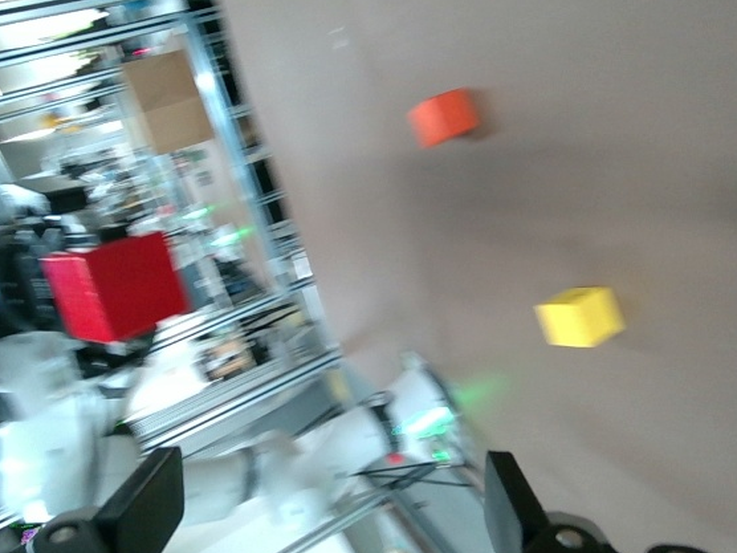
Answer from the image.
Prompt: Distance of the yellow cube at (578, 316) from the lens, in inches? Just the number.
Response: 20.5

Prompt: How much more distant than the spot at (522, 547) is the spot at (84, 288), in inches? Just the number.
Response: 5.2

Prompt: Find the distance between the spot at (473, 175) and the yellow cube at (578, 316). Measure in inches. Just the number.
Response: 9.1

Prompt: the spot at (351, 208) vs the spot at (473, 175), which is further away
Response: spot at (351, 208)

Prompt: what is distance of the spot at (471, 472) to the camera
Measure in inches. Just the number.
Response: 41.7

